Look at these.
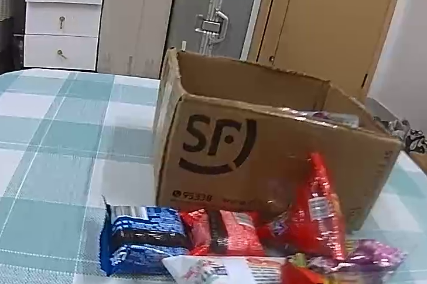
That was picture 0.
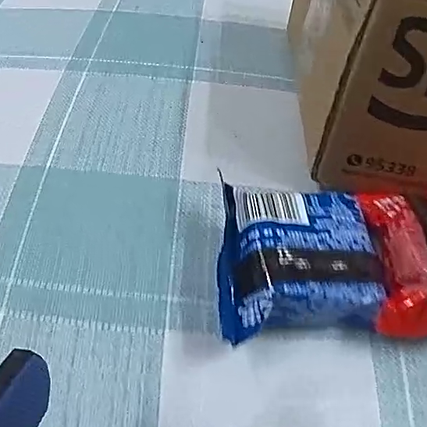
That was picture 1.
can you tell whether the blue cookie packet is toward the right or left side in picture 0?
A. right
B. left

B. left

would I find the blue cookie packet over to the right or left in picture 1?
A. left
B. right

B. right

